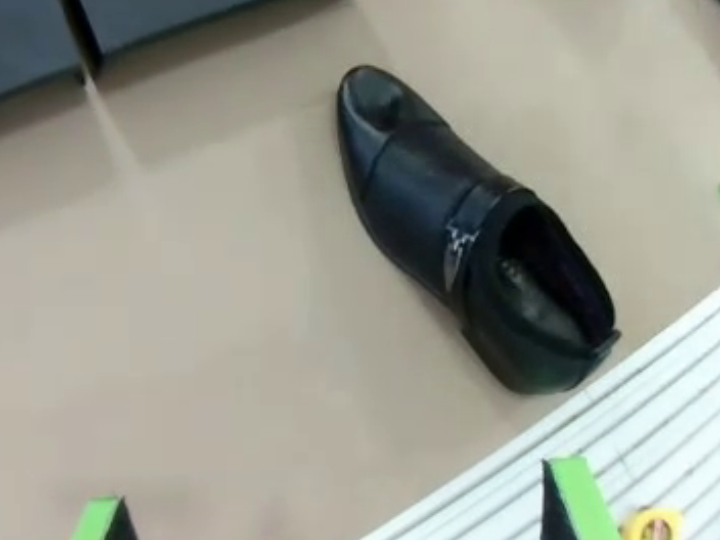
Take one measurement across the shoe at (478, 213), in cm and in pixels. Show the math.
Physical span ≈ 9.6 cm
Opposite edges: (412, 275), (514, 181)
Span in pixels = sqrt((514 - 412)^2 + (275 - 181)^2) = 139 px
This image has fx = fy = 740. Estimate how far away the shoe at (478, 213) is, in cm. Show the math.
Distance = focal length * physical span / span in pixels = 740 * 9.6 / 139 = 51.1 cm
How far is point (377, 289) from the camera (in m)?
0.522
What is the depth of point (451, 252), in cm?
47.4
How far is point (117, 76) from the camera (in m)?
0.523
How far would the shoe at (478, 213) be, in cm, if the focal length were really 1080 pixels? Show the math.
Distance = focal length * physical span / span in pixels = 1080 * 9.6 / 139 = 74.6 cm
